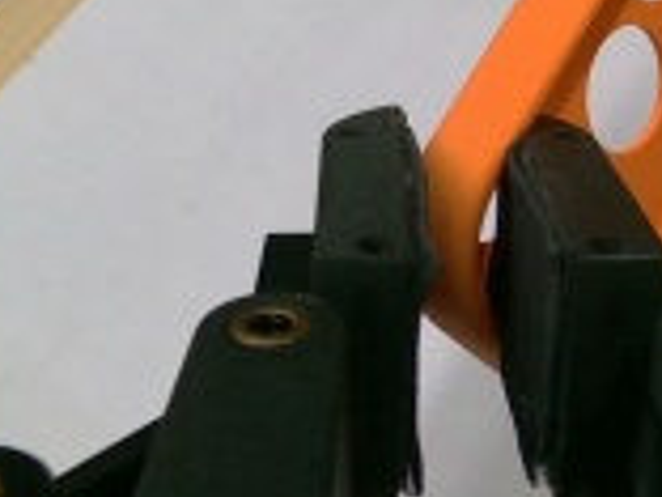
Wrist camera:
### How far is point column 154, row 375 from point column 277, row 108? Measure in millimeters. Digits only.
113

### I'd like the distance from the camera to point column 375, row 354. Measure in millimeters. Digits only.
82

### how far away is point column 498, row 78 from the camera in this shot
Measure in millimeters. Digits only.
105

### Roughly how far is point column 108, row 189 from point column 129, row 172 in the actual scene? Measure in millimeters. Digits only.
11

